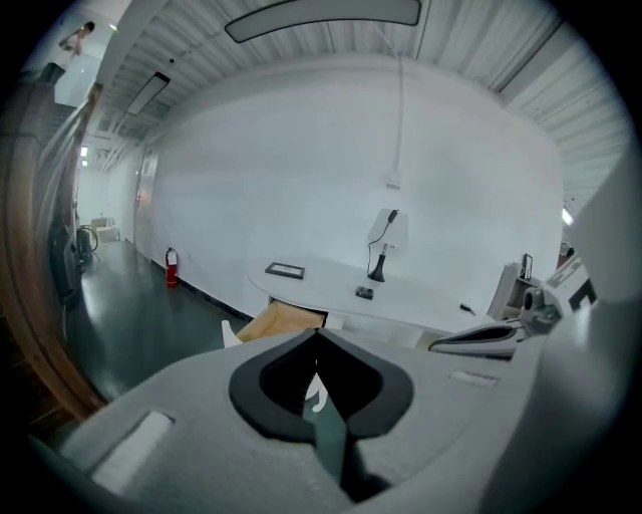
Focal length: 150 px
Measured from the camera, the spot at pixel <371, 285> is 67 cm away.
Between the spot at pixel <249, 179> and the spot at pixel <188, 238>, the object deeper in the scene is the spot at pixel <188, 238>.
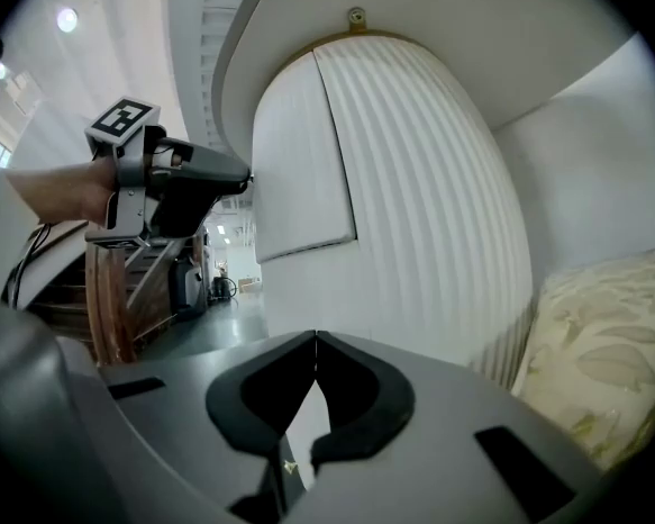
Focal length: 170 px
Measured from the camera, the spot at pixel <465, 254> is 9 cm away.
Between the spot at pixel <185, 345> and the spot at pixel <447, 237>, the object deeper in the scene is the spot at pixel <185, 345>.
